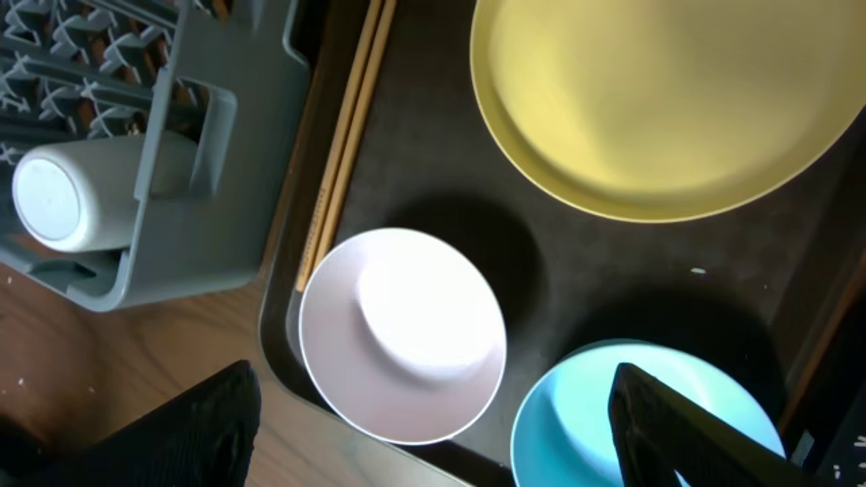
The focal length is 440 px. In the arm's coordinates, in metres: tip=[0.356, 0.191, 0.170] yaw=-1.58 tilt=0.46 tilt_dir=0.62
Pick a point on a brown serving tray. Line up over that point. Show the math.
Brown serving tray: at (597, 277)
Where the gripper would land: (512, 284)
Gap right in the image ≈ 0.048 m
Gap up in the image ≈ 0.006 m
Image right, in the arm's axes = (cos(yaw), sin(yaw)) = (cos(-1.58), sin(-1.58)) = (-0.009, -1.000)
Image up, in the arm's axes = (-sin(yaw), cos(yaw)) = (1.000, -0.009)
Move = gap right * image right + gap up * image up = 0.048 * (-0.009, -1.000) + 0.006 * (1.000, -0.009) = (0.006, -0.048) m
New position = tip + move = (0.356, 0.191) + (0.006, -0.048) = (0.362, 0.143) m
Distance to move = sqrt(0.006^2 + (-0.048)^2) = 0.048 m
Already lined up (within 0.02 m)? 0.048 >= 0.02, so no
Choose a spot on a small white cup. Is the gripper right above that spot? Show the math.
Small white cup: at (73, 180)
Where the gripper would land: (512, 284)
Gap right in the image ≈ -0.212 m
Gap up in the image ≈ 0.056 m
Image right, in the arm's axes = (cos(yaw), sin(yaw)) = (cos(-1.58), sin(-1.58)) = (-0.009, -1.000)
Image up, in the arm's axes = (-sin(yaw), cos(yaw)) = (1.000, -0.009)
Move = gap right * image right + gap up * image up = -0.212 * (-0.009, -1.000) + 0.056 * (1.000, -0.009) = (0.058, 0.211) m
New position = tip + move = (0.356, 0.191) + (0.058, 0.211) = (0.414, 0.402) m
Distance to move = sqrt(0.058^2 + 0.211^2) = 0.219 m
Lined up (within 0.02 m)? 0.219 >= 0.02, so no
